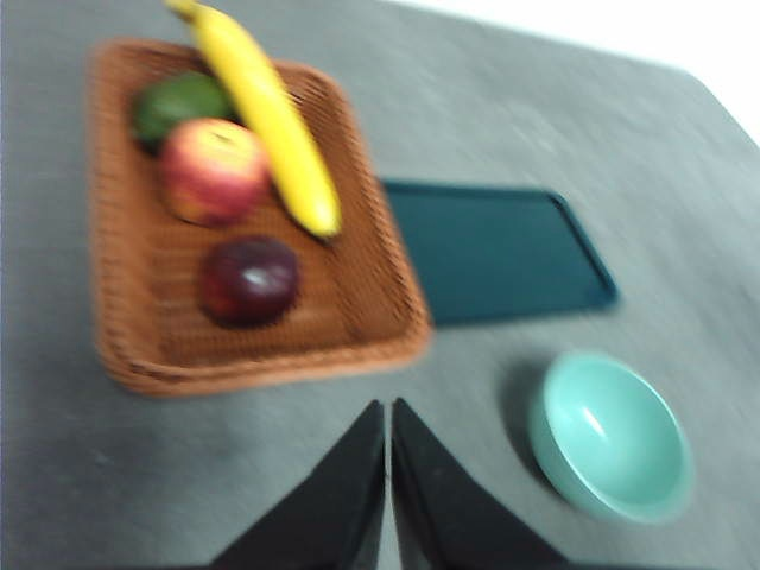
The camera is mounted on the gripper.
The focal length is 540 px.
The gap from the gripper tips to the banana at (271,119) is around 13.3 inches.
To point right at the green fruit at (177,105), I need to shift 6.0 inches left and 2.2 inches up.
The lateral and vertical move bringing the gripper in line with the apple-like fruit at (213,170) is 4.6 inches left and 0.7 inches up.
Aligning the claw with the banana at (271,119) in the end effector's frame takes 3.6 inches left and 1.8 inches up.
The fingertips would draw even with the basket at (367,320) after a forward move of 9.9 inches.
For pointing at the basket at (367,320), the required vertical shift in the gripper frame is down.
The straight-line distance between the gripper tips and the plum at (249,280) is 8.6 inches.
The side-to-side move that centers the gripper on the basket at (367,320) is 0.7 inches left.
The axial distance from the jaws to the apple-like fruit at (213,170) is 9.9 inches.
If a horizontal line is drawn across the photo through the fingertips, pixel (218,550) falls below it.
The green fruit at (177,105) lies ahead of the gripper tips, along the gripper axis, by 12.0 inches.
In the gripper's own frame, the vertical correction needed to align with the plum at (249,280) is 1.5 inches down.
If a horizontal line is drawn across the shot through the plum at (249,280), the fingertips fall below it.
